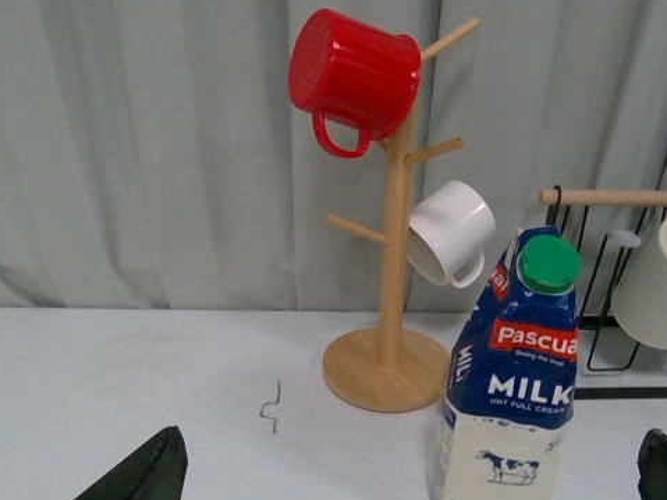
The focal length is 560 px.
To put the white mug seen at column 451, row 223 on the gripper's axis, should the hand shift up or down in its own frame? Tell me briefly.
You'd move down.
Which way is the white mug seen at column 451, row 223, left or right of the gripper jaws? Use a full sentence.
Relative to the gripper, the white mug seen at column 451, row 223 is on the right.
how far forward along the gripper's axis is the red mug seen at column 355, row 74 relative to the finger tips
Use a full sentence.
Depth-wise, along the approach, the red mug seen at column 355, row 74 lies in front of the fingers by 30.8 centimetres.
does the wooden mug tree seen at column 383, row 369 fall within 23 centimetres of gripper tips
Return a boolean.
False
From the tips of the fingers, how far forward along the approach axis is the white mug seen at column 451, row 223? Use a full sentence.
Measured along the approach axis, the fingertips are short of the white mug seen at column 451, row 223 by 36.8 centimetres.
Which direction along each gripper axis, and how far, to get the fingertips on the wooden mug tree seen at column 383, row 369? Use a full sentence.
The gripper should go 2.3 centimetres right, 23.8 centimetres down and 35.3 centimetres forward.
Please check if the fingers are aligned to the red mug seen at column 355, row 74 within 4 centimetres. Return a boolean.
True
